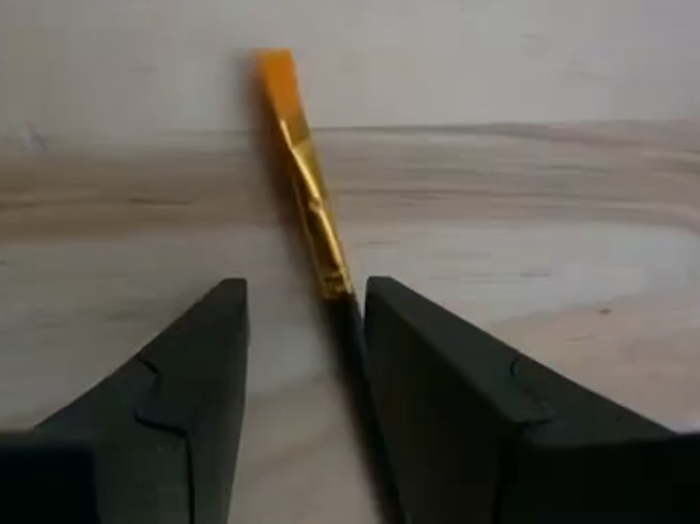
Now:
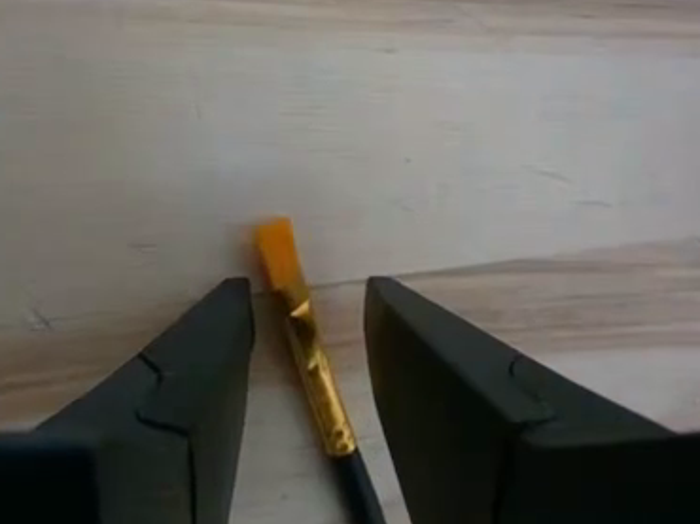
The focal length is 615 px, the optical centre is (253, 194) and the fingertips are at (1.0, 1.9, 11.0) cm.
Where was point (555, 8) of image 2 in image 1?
out of view
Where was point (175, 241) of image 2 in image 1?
[174, 64]
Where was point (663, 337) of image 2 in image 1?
[639, 215]
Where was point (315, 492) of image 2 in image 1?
[309, 335]
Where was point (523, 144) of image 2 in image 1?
[515, 7]
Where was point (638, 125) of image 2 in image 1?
[629, 2]
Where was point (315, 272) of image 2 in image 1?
[314, 113]
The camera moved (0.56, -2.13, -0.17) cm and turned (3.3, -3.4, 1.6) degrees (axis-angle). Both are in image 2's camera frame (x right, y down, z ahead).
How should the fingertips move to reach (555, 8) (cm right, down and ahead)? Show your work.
Match in image 1: out of view, so can't triangulate
Depth by eye ≈ 11.8 cm
Right of the camera = (x − centre x) × depth ÷ focal length = (555 − 253) × 11.8 ÷ 615 = 5.8 cm
Down from the camera = (y − centre y) × depth ÷ focal length = (8 − 194) × 11.8 ÷ 615 = -3.6 cm
From the fingertips = (right, down, depth) − fingertips = (5.8, -3.6, 11.8) − (1.0, 1.9, 11.0) = (4.8, -5.5, 0.8) cm
Between the fingers? no
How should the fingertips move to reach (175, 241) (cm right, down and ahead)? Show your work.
Match in image 1: (174, 64)
Lens distortion: small
With the camera's turn undone = (174, 64) rotated by (-3.3, 3.4, -1.6) degrees = (208, 103)
Disparity in y = 103 − 241 = -138 px
Pixels from centre = 103 − 194 = -91 px
Depth = (focal length × move down − pixels from centre × move ahead) ÷ disparity = (615 × (-2.13) − (-91) × (-0.17)) ÷ (-138) = (-1309.95 − 15.47) ÷ (-138) = -1325.42 ÷ (-138) = 9.6 cm
Right of the camera = (x − centre x) × depth ÷ focal length = (175 − 253) × 9.6 ÷ 615 = -1.2 cm
Down from the camera = (y − centre y) × depth ÷ focal length = (241 − 194) × 9.6 ÷ 615 = 0.7 cm
From the fingertips = (right, down, depth) − fingertips = (-1.2, 0.7, 9.6) − (1.0, 1.9, 11.0) = (-2.2, -1.2, -1.4) cm
Between the fingers? maybe
